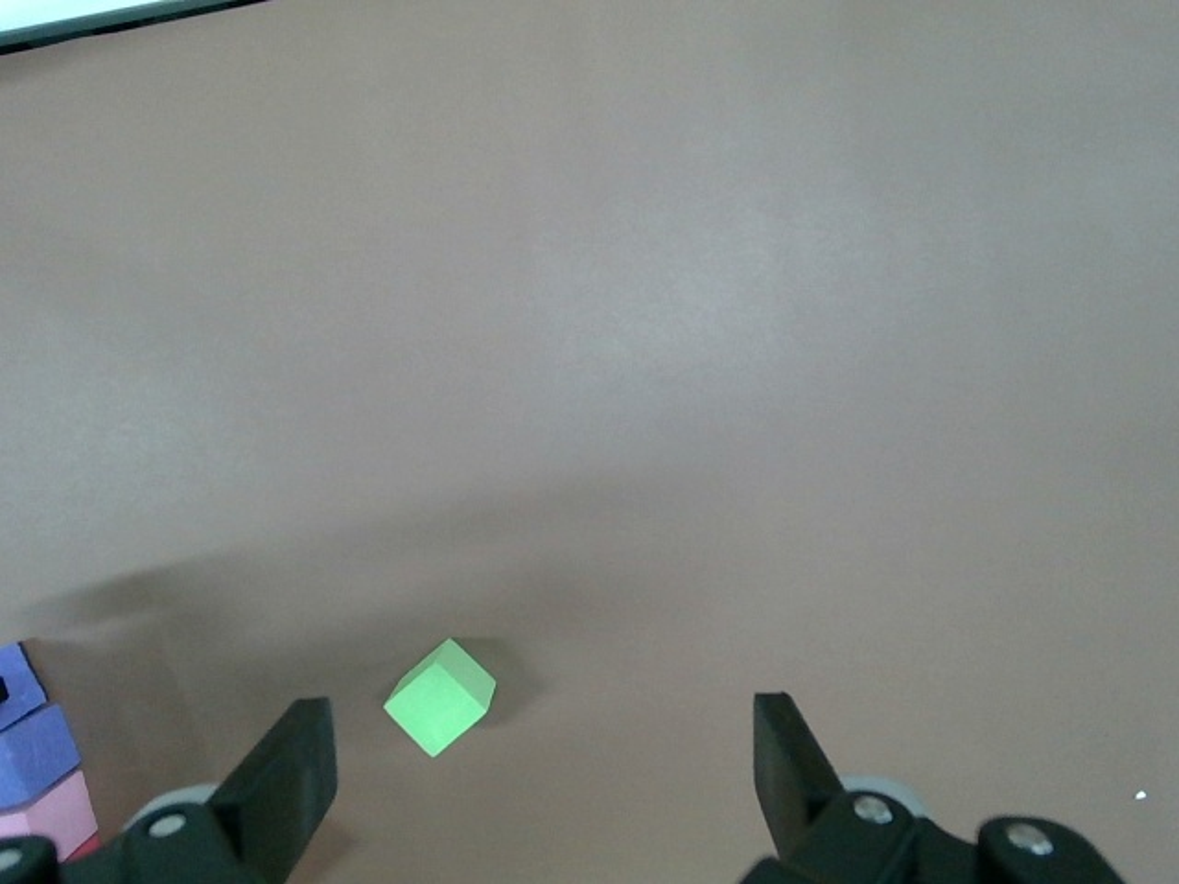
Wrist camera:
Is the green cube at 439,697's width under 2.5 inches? nope
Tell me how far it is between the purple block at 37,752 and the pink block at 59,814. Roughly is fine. Just about 2 inches.
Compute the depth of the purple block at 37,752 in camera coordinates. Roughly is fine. Approximately 24 inches.
